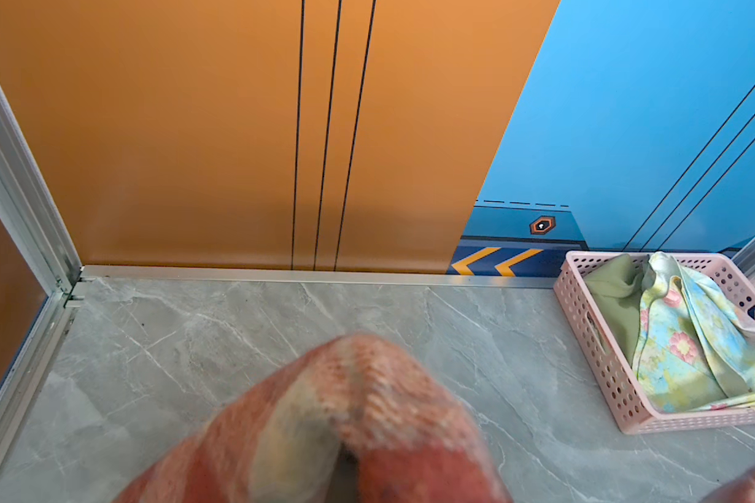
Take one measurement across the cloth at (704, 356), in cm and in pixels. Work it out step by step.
Physical size ≈ 20.2 cm
Opposite edges: (699, 272), (708, 409)
Size in pixels = √((708 − 699)² + (409 − 272)²) = 137 px
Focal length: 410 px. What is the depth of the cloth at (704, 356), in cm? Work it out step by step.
Depth = focal length × physical size / size in pixels = 410 × 20.2 / 137 = 60.5 cm
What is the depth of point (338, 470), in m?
0.07
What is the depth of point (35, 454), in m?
0.45
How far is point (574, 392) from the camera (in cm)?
61.4
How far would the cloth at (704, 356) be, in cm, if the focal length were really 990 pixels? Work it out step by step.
Depth = focal length × physical size / size in pixels = 990 × 20.2 / 137 = 146.0 cm
